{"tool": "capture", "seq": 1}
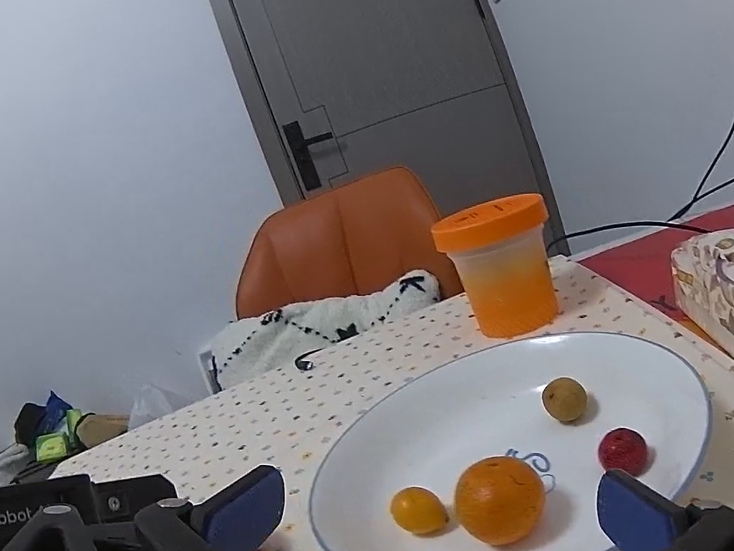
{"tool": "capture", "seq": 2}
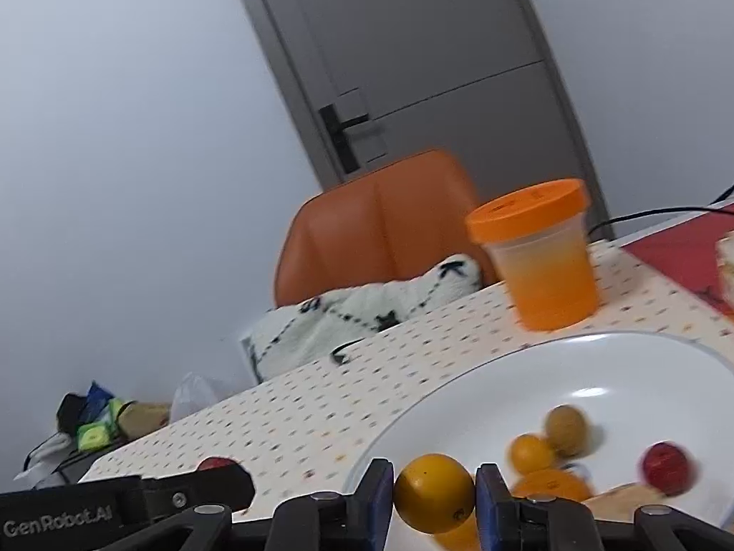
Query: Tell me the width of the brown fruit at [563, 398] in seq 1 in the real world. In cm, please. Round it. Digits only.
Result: 3
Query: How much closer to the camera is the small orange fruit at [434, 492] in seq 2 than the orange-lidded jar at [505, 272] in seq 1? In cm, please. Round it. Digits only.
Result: 31
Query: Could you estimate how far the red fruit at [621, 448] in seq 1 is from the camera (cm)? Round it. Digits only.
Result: 23
